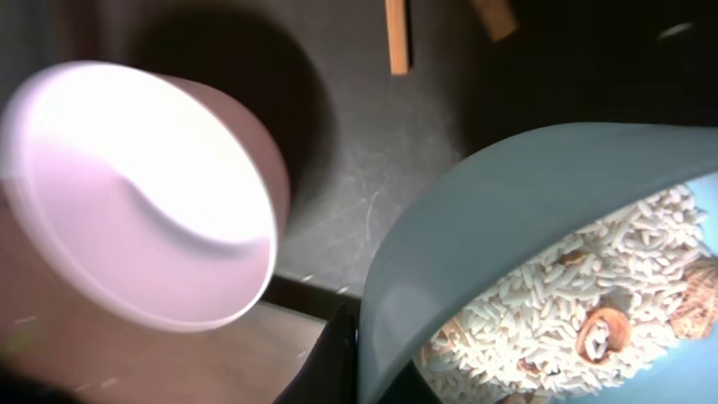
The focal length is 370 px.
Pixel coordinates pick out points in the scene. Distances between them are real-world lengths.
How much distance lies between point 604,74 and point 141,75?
0.170 m

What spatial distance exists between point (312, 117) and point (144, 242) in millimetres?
115

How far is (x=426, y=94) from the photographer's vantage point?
154 millimetres

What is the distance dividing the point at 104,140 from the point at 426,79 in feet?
0.505

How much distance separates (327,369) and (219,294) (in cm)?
13.6

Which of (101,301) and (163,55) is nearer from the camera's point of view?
(163,55)

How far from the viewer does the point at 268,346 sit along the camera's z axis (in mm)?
236

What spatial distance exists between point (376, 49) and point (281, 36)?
42mm

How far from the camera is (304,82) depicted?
0.529ft

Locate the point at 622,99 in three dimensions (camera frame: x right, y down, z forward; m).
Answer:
(0.104, -0.039, 0.141)

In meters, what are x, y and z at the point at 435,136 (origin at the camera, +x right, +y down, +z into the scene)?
(0.035, -0.028, 0.160)

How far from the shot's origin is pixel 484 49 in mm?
143

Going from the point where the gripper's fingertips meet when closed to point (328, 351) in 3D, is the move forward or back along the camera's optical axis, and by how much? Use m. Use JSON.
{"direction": "back", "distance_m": 0.028}

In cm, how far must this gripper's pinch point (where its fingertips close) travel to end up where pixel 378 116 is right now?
9.8

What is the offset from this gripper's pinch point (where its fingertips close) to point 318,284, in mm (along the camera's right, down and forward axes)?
(-21, 12, 110)

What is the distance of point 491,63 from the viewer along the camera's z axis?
0.474 ft

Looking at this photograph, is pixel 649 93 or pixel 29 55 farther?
pixel 29 55

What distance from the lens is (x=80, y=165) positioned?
0.567 ft

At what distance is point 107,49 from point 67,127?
45 mm

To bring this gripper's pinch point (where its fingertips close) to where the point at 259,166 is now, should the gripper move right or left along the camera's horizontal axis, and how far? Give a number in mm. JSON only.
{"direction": "left", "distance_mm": 36}

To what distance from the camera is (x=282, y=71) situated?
16.1 centimetres

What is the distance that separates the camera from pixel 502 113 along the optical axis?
151mm

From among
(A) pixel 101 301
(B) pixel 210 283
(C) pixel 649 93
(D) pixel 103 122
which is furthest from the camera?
(A) pixel 101 301

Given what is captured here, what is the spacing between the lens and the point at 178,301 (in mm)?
182

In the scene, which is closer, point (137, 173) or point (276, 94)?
point (276, 94)

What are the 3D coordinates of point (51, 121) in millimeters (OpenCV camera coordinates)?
(-126, -32, 149)

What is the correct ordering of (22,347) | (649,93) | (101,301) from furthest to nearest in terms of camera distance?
(22,347)
(101,301)
(649,93)
